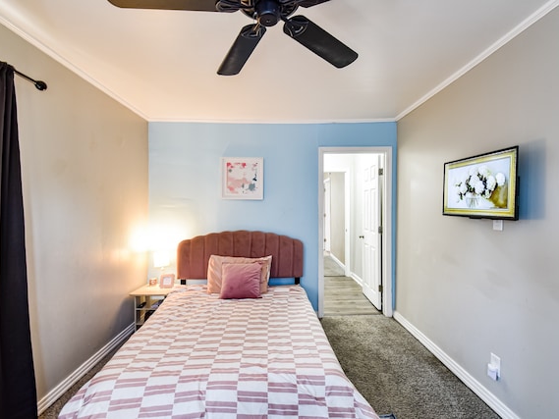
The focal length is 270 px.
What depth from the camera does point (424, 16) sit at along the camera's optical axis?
1605mm

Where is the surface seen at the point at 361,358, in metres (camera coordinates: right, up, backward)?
(0.75, -1.37, -2.53)

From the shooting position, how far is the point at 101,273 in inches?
97.8

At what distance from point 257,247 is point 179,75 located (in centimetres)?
196

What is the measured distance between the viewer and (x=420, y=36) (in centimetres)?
180

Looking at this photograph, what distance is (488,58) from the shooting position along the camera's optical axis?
6.47 ft

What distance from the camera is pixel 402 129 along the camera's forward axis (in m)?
3.30

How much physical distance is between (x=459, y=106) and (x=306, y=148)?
164cm

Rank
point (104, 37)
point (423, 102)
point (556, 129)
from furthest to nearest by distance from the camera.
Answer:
1. point (423, 102)
2. point (104, 37)
3. point (556, 129)

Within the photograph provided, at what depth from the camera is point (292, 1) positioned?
1116 millimetres

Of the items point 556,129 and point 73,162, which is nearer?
point 556,129

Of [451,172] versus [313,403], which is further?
[451,172]

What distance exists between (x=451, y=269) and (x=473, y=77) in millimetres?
1568

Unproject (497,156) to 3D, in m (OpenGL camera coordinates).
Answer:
(1.43, 0.35, -1.81)

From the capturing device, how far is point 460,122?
2278 millimetres

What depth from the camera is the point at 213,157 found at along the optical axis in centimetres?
339

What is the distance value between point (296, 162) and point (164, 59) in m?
1.83

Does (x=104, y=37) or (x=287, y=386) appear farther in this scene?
(x=104, y=37)

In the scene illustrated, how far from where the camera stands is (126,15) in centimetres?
157

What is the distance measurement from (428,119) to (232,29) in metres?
2.06

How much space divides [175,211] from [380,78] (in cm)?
264

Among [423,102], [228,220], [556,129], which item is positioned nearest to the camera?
[556,129]

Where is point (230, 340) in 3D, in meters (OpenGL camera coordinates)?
(-0.33, -0.87, -1.81)
